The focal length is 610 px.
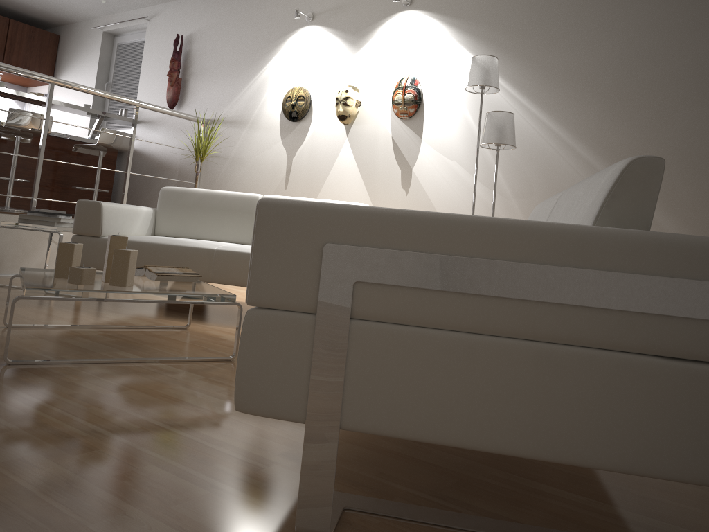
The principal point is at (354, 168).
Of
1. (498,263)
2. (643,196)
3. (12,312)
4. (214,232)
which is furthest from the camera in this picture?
(214,232)

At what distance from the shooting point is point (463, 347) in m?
1.04

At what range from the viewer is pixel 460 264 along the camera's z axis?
105 cm

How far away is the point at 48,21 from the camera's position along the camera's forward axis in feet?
24.9

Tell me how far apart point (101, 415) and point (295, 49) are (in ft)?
13.5

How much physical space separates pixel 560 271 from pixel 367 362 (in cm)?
37

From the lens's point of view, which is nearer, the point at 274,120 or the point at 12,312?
the point at 12,312

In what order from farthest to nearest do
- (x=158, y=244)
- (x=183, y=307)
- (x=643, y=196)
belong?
(x=183, y=307)
(x=158, y=244)
(x=643, y=196)

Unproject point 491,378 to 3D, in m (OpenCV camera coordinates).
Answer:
(0.23, 0.35, 1.02)

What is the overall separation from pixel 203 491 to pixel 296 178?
3960 mm

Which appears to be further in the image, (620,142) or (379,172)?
(379,172)

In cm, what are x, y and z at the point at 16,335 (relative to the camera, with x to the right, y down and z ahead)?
(-134, 66, 241)

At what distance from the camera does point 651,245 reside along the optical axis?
1006 mm

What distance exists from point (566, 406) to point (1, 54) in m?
7.77

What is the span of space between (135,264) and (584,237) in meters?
1.80

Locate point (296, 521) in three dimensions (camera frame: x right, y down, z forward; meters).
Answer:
(-0.10, 0.61, 1.04)

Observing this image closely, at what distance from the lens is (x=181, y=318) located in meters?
3.20

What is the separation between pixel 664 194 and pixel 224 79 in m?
3.93

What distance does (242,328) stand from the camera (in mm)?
1109

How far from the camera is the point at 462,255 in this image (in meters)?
1.05

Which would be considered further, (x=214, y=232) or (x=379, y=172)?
(x=379, y=172)

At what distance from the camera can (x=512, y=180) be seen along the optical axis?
4025 millimetres

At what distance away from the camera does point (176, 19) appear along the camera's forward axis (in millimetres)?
6363
